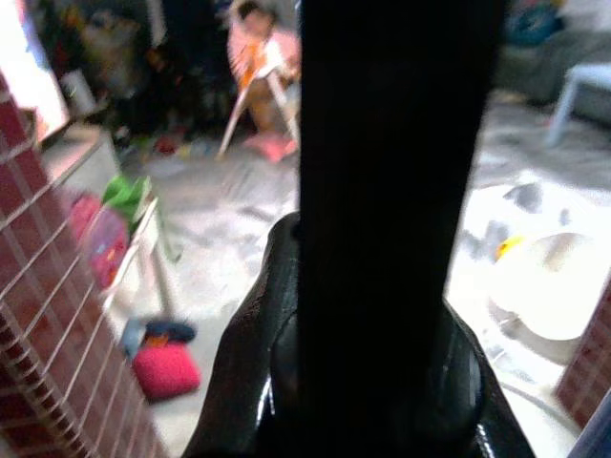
(1) depth from camera for the surface at (582, 343)
(a) 83 centimetres
(b) 358 centimetres
(c) 745 centimetres
(d) 172 centimetres
Solution: (a)
(2) Between the surface at (130, 274) and the black pole near (387, 191), which is at greater depth?
(a) the surface at (130, 274)
(b) the black pole near (387, 191)
Solution: (a)
(3) From where this photo was taken, how far away is the surface at (426, 270)?
(a) 12 centimetres
(b) 6 centimetres
(c) 3 centimetres
Solution: (b)
(4) Determine whether the surface at (71, 353) or the surface at (16, 222) is closer to the camera.
(a) the surface at (16, 222)
(b) the surface at (71, 353)
Solution: (a)
(5) Compare the depth of the surface at (515, 427) and the surface at (582, 359). Which is farther?
(a) the surface at (515, 427)
(b) the surface at (582, 359)
Solution: (b)
(6) Based on this photo, what's the distance between the black pole near (387, 191) and the surface at (16, 222)?
(a) 46 centimetres
(b) 67 centimetres
Solution: (a)
(7) Determine the distance from the surface at (71, 353) to the surface at (515, 427).
(a) 53 centimetres
(b) 32 centimetres
Solution: (a)
